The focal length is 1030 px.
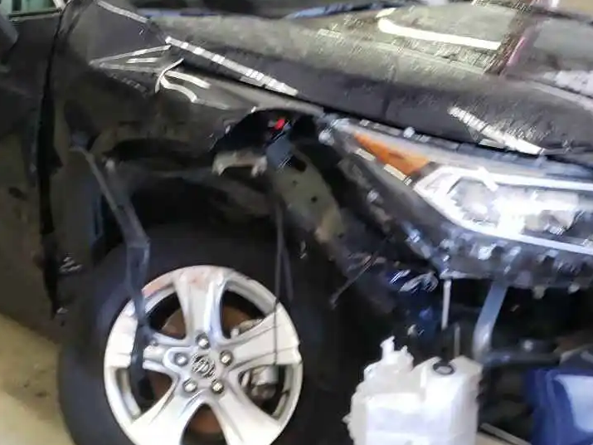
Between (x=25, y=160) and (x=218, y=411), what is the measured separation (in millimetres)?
846

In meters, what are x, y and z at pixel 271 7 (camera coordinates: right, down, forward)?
(-0.07, -0.57, 2.77)

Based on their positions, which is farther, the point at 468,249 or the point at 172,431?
the point at 172,431

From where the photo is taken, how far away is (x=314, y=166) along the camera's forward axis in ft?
6.95

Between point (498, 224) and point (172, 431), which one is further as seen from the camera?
point (172, 431)

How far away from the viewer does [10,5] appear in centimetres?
276

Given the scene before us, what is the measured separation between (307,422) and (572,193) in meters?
0.80

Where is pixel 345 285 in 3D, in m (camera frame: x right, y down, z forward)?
(0.10, 0.13, 2.15)

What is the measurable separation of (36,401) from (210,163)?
1.19m

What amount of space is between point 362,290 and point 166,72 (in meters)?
0.67

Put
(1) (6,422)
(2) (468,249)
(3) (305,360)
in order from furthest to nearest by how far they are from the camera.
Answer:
(1) (6,422) > (3) (305,360) > (2) (468,249)

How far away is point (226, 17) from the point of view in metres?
2.59

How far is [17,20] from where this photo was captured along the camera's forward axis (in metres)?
2.65

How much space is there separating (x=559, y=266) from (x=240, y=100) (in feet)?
2.36

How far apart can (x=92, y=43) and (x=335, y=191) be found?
0.79 m

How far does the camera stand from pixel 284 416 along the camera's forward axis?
238cm

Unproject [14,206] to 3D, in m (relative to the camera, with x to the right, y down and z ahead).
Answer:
(-0.77, -0.04, 2.77)

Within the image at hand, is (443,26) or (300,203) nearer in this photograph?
(300,203)

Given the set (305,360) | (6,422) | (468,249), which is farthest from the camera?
(6,422)

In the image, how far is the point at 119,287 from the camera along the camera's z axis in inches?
96.6

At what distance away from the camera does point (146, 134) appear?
2.33m

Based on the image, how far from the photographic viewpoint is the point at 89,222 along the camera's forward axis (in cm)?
254

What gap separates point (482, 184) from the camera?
6.49ft
